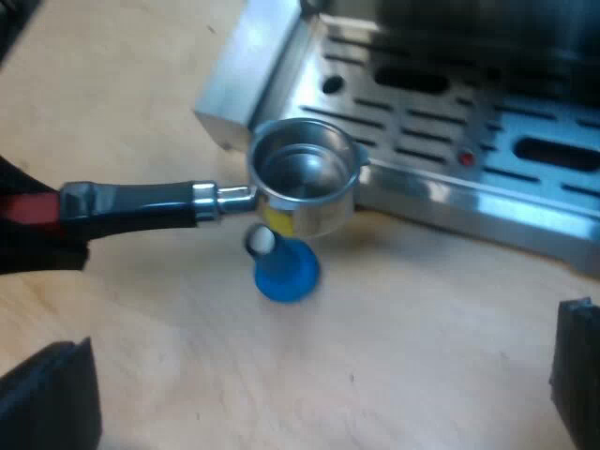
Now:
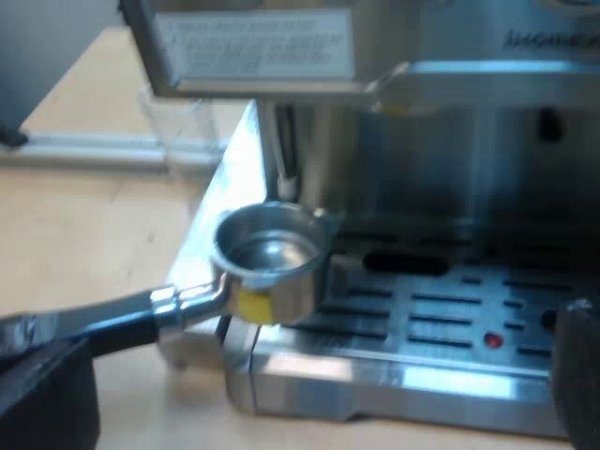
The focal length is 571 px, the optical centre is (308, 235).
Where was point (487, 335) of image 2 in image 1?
[462, 153]
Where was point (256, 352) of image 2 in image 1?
hidden
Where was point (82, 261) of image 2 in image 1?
[155, 45]
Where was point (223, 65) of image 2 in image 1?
out of view
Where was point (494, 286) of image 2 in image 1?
[482, 109]
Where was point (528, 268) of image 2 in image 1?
[519, 95]
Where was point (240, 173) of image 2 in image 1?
out of view
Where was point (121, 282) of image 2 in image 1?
[184, 68]
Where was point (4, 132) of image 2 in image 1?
out of view
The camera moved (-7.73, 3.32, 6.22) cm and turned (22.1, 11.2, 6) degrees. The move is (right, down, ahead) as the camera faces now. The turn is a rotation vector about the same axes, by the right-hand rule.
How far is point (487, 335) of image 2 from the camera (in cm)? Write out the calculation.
Match in image 1: (462, 153)
Lens distortion: small
With the camera's turn undone = (462, 153) rotated by (-22.1, -11.2, -6) degrees = (350, 366)
Shift in x = 350 − 487 = -137 px
Pixels from centre = 350 − 308 = 42 px
Depth = (focal length × move right − pixels from centre × move ahead) ÷ shift = (571 × (-7.73) − 42 × 6.22) ÷ (-137) = (-4413.83 − 261.24) ÷ (-137) = -4675.07 ÷ (-137) = 34.1 cm
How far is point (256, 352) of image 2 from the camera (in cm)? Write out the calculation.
Match in image 1: hidden, so can't triangulate
Depth by eye ≈ 34.6 cm
